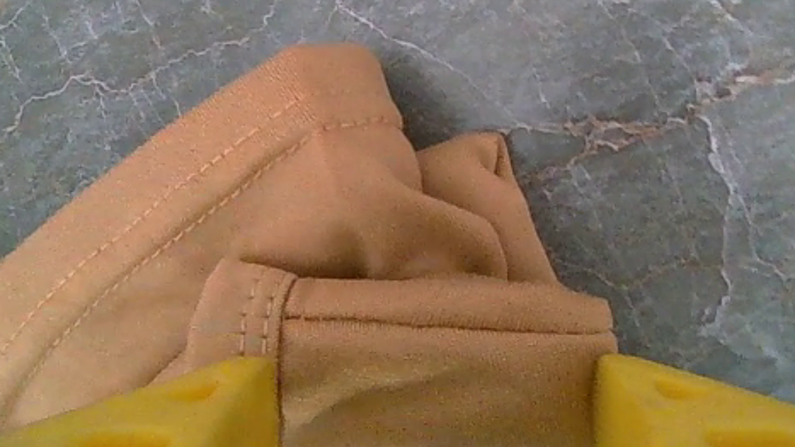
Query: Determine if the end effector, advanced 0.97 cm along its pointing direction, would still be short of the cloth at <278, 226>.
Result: yes
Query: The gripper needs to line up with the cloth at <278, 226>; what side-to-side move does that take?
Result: 2.5 cm left
